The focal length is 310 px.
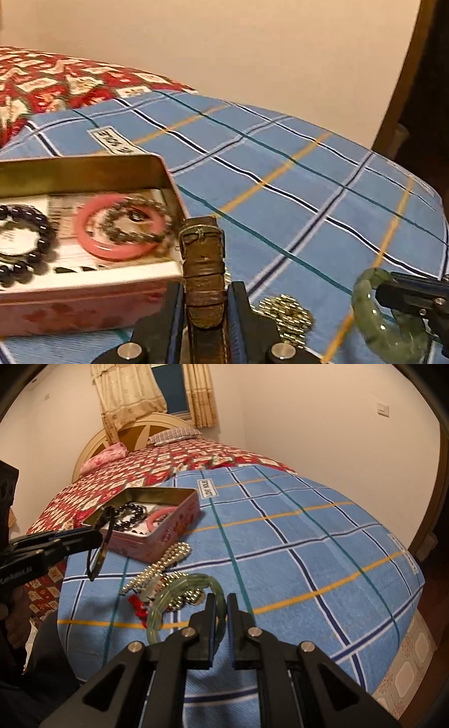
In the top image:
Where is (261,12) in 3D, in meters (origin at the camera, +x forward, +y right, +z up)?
(1.252, 0.174, 0.774)

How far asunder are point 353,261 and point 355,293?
116 mm

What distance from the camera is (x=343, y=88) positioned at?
124.3 centimetres

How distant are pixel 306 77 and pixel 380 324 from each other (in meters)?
1.303

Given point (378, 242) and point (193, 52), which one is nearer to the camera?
point (378, 242)

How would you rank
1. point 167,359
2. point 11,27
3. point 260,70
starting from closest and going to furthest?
point 167,359 < point 260,70 < point 11,27

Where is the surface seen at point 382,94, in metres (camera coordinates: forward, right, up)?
(1.168, 0.671, 0.381)

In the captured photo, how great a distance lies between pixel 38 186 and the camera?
25.8cm

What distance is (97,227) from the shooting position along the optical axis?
25.2cm

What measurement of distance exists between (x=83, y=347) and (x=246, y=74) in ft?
4.674

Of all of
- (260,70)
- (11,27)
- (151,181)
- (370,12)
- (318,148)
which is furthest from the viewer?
(11,27)

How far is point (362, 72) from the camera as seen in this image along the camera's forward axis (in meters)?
1.170

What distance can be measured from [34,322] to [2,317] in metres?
0.020

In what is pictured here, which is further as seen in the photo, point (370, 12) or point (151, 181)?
point (370, 12)

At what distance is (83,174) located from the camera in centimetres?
27.1

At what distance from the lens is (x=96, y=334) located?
17.2 cm

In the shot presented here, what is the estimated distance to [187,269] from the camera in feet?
0.379

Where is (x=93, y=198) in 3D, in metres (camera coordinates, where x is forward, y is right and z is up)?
(0.280, -0.126, -0.014)

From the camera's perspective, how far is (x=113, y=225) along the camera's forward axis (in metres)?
0.257

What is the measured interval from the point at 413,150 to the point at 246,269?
2224 millimetres

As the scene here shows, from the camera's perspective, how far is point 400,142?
1.885 m

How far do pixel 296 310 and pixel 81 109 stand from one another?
38.8 cm
